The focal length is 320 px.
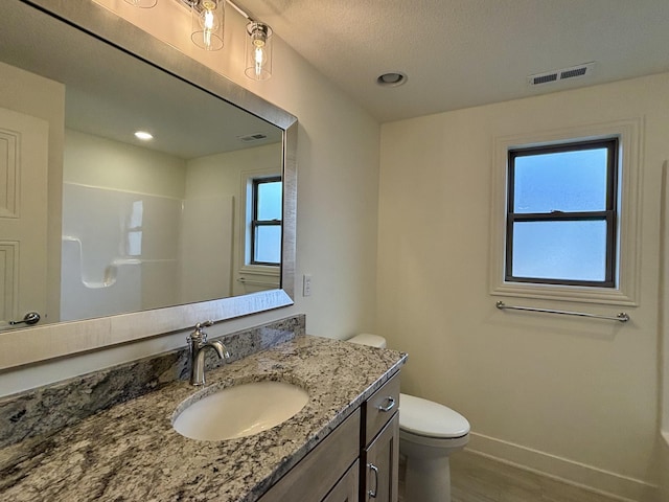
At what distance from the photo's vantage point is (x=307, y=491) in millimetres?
788

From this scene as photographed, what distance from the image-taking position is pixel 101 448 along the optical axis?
2.36ft

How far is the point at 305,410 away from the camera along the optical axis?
2.92ft

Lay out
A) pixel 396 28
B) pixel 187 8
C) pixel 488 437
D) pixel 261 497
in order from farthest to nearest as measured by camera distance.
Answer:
pixel 488 437, pixel 396 28, pixel 187 8, pixel 261 497

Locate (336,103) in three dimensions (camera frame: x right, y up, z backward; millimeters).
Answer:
(9, 886, -1934)

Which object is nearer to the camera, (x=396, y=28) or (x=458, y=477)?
(x=396, y=28)

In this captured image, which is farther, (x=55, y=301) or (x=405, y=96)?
(x=405, y=96)

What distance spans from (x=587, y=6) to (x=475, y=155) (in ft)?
3.19

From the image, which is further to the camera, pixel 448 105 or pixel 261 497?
pixel 448 105

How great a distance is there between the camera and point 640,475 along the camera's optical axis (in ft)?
5.79

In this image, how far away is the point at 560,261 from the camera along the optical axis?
205cm

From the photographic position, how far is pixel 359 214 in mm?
2238

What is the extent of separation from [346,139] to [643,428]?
2.33 metres

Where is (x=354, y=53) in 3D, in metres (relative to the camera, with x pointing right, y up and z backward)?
(0.10, 0.99, -1.62)

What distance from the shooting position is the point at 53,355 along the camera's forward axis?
0.80m

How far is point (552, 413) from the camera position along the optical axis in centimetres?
197

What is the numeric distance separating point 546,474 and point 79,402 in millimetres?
2452

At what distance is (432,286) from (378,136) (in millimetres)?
1202

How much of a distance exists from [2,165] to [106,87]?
354 mm

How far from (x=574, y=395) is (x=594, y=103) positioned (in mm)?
1719

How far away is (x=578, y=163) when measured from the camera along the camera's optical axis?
2.02 meters

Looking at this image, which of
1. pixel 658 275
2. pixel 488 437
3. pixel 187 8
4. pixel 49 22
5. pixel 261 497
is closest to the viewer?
pixel 261 497

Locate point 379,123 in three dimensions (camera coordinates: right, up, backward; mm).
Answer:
(351, 981, -2494)
